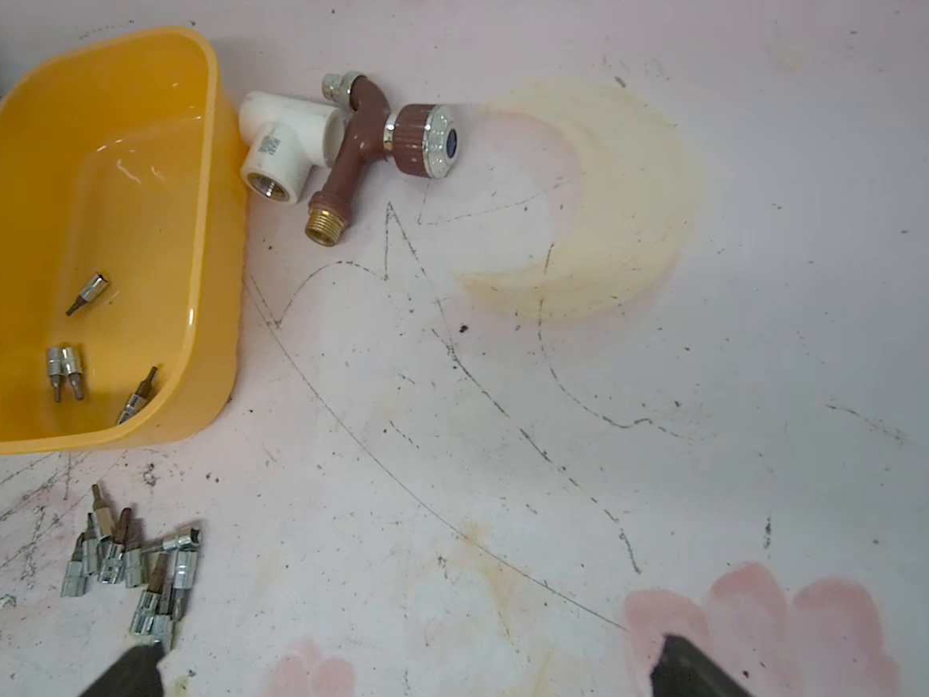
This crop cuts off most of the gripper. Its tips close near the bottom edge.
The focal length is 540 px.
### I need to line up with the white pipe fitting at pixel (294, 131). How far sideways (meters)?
left: 0.068 m

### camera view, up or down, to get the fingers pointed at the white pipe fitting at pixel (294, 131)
up

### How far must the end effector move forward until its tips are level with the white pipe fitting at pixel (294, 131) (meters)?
0.288 m

